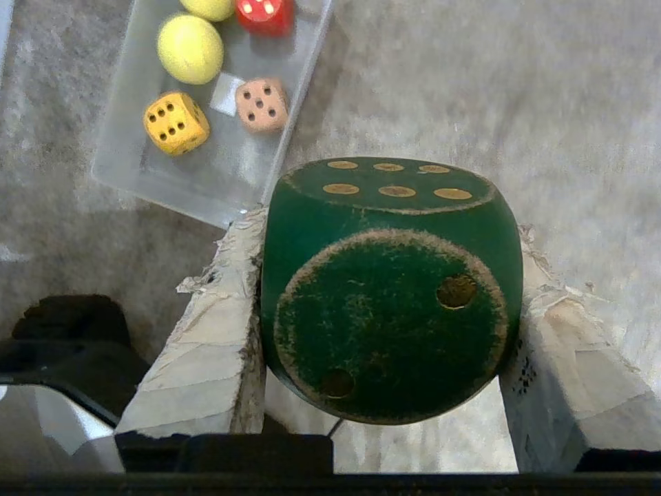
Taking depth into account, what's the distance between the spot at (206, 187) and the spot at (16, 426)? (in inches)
Around 11.8 inches
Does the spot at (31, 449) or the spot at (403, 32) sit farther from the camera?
The spot at (403, 32)
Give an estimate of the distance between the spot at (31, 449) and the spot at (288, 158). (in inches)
Around 13.9 inches
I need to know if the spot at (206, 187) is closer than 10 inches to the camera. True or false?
False
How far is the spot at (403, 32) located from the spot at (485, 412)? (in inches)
Around 18.0 inches
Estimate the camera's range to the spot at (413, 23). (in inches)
Around 18.9 inches
